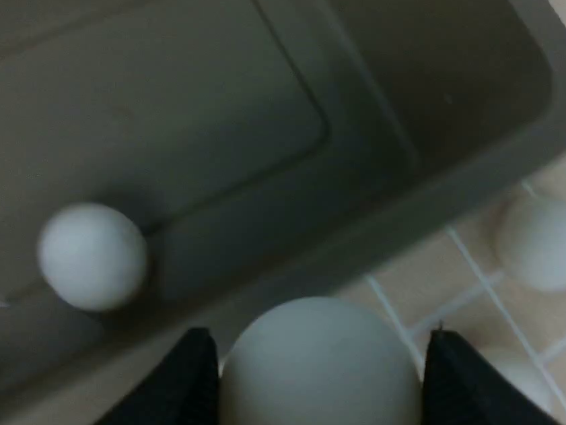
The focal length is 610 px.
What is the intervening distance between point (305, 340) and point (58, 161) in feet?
0.689

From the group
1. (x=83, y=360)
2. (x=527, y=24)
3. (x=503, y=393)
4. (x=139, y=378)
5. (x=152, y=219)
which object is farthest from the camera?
(x=152, y=219)

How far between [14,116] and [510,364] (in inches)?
9.72

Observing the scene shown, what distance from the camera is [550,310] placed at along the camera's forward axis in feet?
0.939

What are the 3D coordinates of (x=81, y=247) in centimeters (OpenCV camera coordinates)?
(-7.8, 1.4, 24.0)

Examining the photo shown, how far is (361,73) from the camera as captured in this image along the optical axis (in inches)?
12.38

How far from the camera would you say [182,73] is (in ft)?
0.991

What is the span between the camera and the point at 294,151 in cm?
29.6

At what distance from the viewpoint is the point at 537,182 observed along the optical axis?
307 millimetres

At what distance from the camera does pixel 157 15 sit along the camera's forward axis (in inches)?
12.20

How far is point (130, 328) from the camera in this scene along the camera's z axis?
26.2cm

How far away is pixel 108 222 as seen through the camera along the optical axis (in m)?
0.249

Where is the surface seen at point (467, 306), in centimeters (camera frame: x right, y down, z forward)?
(8.7, 4.4, 28.2)

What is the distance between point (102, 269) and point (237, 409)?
154 mm

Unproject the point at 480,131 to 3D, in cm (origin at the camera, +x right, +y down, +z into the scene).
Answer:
(8.6, -3.5, 26.3)

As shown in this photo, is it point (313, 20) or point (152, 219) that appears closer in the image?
point (152, 219)

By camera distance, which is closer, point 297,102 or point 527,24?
point 527,24

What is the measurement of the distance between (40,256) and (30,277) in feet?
0.073

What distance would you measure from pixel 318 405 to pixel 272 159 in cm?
20.5

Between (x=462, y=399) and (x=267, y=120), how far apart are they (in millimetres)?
227

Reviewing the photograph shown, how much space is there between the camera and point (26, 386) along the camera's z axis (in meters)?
0.249

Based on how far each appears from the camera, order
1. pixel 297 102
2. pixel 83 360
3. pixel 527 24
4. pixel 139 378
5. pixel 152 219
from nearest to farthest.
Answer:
pixel 139 378, pixel 527 24, pixel 83 360, pixel 152 219, pixel 297 102

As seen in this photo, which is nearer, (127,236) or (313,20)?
(127,236)
